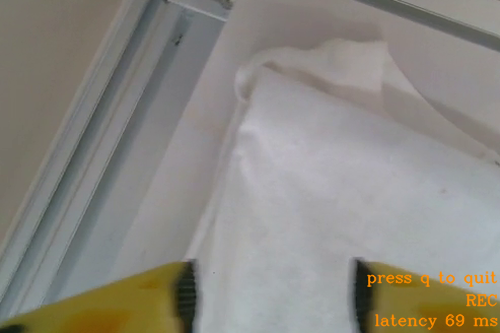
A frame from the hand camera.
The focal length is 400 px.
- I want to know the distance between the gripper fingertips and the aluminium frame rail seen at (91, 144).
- approximately 6.6 in
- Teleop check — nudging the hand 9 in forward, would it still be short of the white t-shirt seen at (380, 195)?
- no
